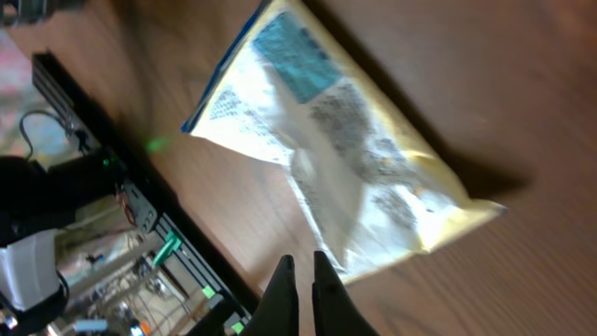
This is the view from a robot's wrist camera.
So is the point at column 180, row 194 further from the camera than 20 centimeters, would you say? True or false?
True
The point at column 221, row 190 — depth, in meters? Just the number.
0.345
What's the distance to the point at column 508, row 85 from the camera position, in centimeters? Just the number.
17.4
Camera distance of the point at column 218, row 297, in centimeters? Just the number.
39.6
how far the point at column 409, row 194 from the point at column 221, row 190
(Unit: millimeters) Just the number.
216
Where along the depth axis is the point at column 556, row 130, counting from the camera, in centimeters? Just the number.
17.0
